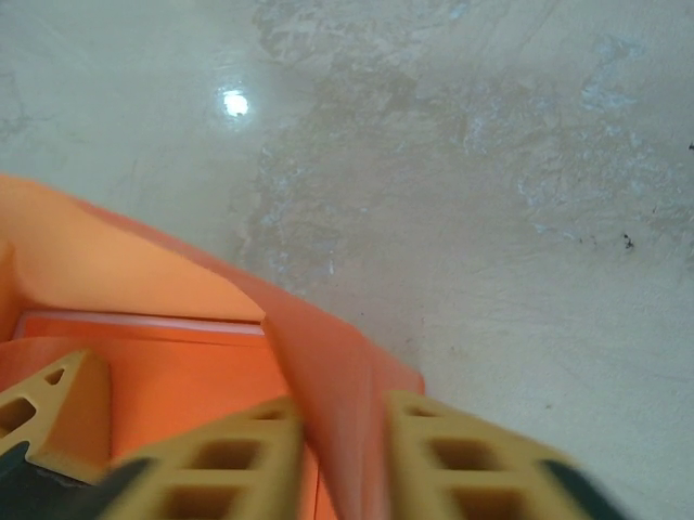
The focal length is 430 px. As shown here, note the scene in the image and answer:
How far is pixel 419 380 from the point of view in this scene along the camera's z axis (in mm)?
259

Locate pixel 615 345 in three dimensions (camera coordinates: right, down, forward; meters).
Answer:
(0.152, 0.049, 0.237)

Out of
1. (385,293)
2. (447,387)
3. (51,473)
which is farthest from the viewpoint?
(385,293)

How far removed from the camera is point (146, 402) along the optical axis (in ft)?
0.454

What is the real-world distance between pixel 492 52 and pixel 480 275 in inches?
6.46

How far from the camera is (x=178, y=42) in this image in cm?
39.7

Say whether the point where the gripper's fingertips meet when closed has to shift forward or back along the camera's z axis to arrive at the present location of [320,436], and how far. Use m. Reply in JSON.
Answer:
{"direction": "back", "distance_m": 0.020}

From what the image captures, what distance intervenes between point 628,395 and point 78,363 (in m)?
0.261

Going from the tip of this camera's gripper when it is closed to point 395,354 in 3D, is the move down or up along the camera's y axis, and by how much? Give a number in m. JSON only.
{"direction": "down", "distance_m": 0.028}

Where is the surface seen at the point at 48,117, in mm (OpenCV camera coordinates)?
(-296, -140, 422)

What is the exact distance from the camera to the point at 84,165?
1.282ft

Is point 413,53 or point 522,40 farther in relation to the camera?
point 413,53

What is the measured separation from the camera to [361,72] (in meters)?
0.331

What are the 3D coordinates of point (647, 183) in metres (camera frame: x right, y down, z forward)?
(0.182, -0.044, 0.254)

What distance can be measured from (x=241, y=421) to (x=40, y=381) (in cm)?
9.2

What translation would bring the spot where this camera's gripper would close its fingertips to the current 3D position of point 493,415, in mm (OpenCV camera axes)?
(86, 58, 152)

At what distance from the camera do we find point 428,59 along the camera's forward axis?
31.7 cm

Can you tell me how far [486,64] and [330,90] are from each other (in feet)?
0.384

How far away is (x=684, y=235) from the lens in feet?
0.792

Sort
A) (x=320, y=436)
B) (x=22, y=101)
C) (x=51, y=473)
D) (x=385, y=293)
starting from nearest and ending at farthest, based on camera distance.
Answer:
(x=320, y=436) < (x=51, y=473) < (x=385, y=293) < (x=22, y=101)

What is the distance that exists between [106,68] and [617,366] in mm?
492

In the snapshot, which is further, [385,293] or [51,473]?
[385,293]

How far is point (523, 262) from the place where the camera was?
26.2 centimetres

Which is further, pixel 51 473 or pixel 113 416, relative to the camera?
pixel 113 416

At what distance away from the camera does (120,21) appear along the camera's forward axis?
1.406 ft

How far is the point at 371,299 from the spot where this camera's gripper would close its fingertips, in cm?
19.0

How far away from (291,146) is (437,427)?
288mm
